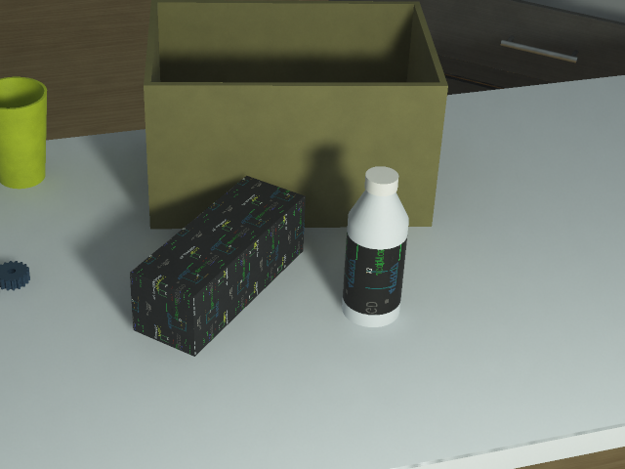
3D distance between the gear located at (14, 276) and the cup located at (22, 132)	179mm
proximity winner the cup located at (22, 132) vs the bottle located at (375, 252)	the bottle
dist the box located at (217, 265) to the bottle located at (375, 252)	145mm
the gear located at (14, 276) camera distance	1174mm
lens-to-box located at (217, 265) distance	1104mm
depth of the surface at (357, 272)	1118mm
the surface at (365, 96)–the surface at (201, 293) distance	271mm
how much farther the surface at (340, 217) is than the surface at (8, 376)	204mm
